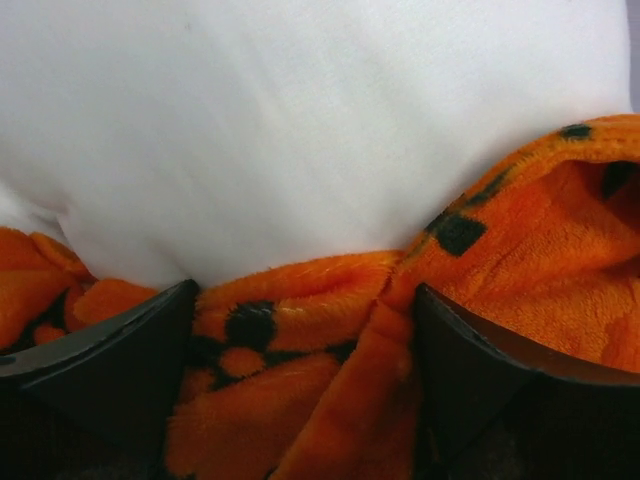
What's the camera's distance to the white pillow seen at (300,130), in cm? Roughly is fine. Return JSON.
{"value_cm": 13}
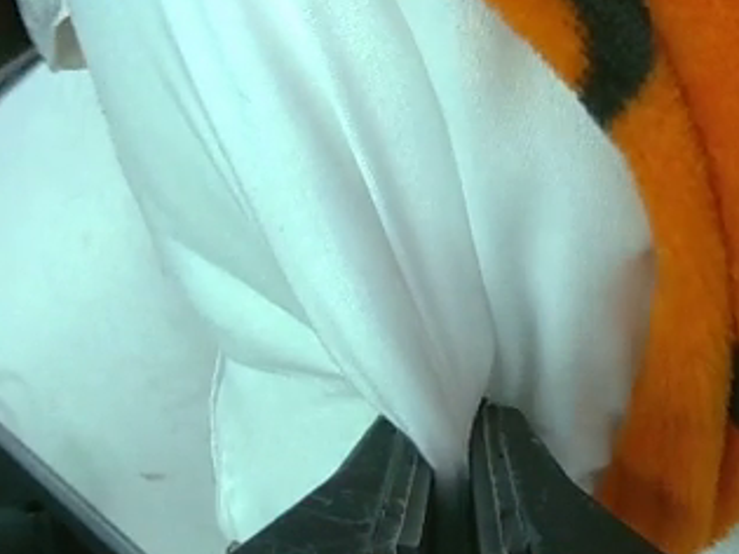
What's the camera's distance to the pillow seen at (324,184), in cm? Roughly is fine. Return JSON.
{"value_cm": 12}
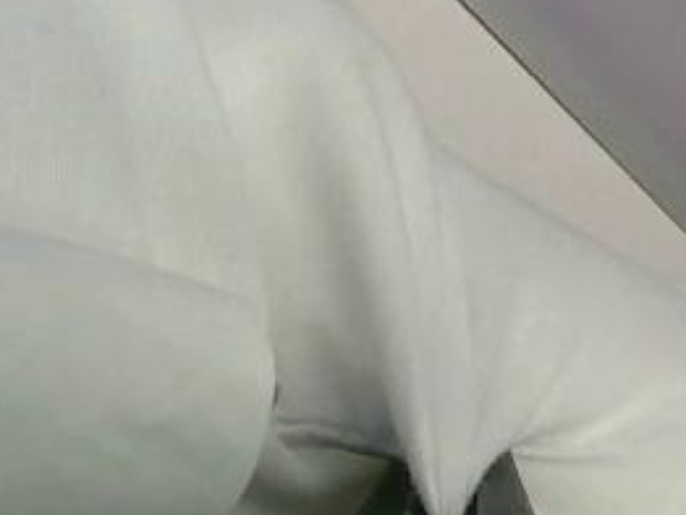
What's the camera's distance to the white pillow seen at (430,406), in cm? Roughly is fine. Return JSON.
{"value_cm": 13}
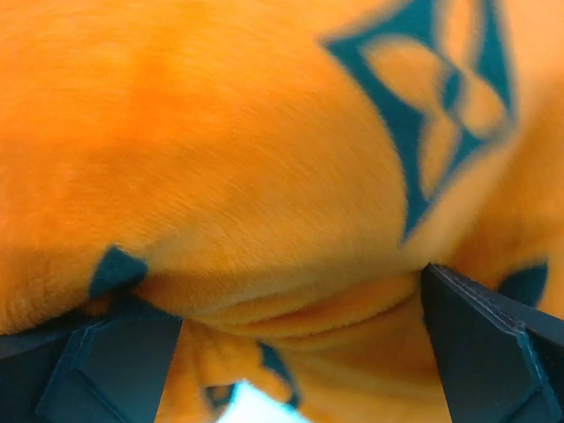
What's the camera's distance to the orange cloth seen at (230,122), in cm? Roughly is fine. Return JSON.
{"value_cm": 10}
